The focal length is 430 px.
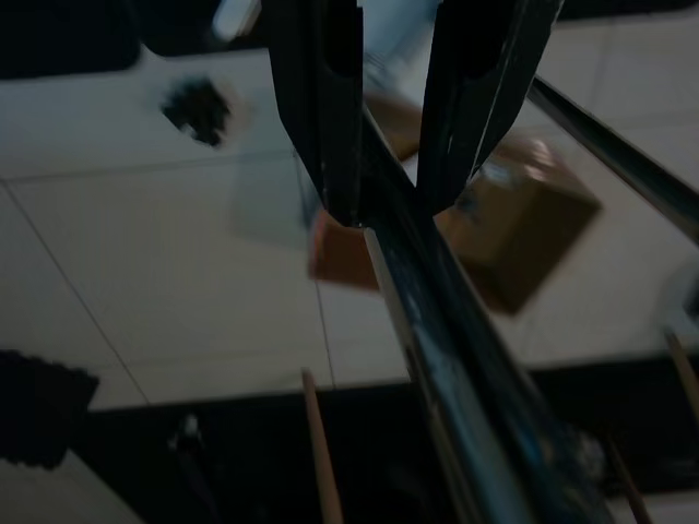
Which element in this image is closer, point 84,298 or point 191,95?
point 191,95

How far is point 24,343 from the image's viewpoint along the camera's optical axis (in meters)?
0.94

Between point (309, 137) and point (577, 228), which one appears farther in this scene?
point (577, 228)

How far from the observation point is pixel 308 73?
0.217 ft

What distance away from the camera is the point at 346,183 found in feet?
0.28

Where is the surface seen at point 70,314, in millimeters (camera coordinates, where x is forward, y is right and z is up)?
(905, -578, -103)

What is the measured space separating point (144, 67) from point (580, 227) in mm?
701

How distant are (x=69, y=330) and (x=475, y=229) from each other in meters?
0.87

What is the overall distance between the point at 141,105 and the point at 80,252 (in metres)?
0.34

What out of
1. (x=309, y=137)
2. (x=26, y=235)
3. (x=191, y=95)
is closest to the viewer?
(x=309, y=137)

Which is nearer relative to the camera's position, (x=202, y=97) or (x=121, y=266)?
(x=202, y=97)

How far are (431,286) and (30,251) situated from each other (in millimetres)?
955

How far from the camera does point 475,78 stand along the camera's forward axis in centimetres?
6.6

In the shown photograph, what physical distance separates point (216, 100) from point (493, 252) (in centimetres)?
58.0

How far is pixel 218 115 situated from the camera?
0.65 meters

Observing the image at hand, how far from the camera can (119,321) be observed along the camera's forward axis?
3.036 ft

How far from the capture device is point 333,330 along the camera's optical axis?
0.99 m

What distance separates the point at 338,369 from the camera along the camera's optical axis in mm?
1081

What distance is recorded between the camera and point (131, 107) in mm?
660

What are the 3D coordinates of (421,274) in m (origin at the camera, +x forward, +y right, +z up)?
(0.081, 0.014, -0.002)

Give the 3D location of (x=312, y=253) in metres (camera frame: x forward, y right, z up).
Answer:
(0.704, -0.055, 0.020)

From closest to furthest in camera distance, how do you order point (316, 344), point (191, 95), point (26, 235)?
point (191, 95), point (26, 235), point (316, 344)
